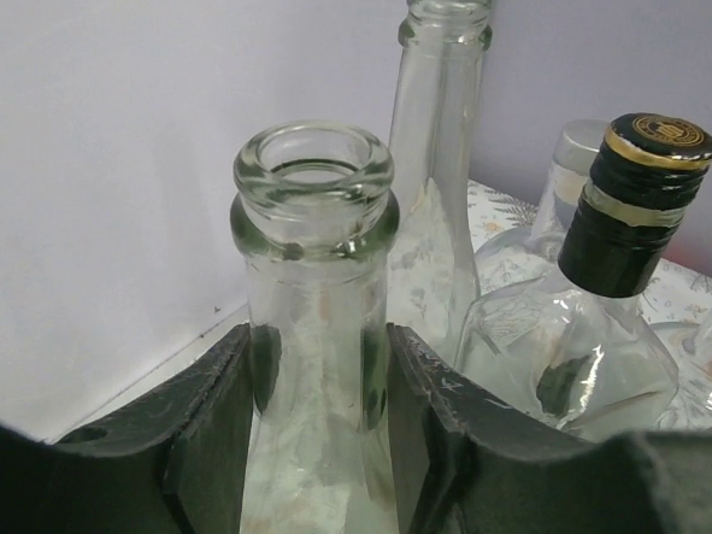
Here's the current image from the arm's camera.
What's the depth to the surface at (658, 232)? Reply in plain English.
From the lens, the surface at (658, 232) is about 6.0 inches away.
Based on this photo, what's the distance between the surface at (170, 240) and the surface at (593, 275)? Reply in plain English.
The segment joining the surface at (170, 240) and the surface at (593, 275) has a length of 12.3 inches.
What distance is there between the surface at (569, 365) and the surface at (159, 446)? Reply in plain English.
The estimated distance from the surface at (159, 446) to the surface at (569, 365) is 5.9 inches.
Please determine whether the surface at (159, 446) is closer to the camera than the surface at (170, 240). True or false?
true
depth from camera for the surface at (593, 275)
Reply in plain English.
The surface at (593, 275) appears at a camera distance of 6.4 inches.
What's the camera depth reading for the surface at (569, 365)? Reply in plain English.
The z-distance from the camera to the surface at (569, 365) is 7.0 inches.
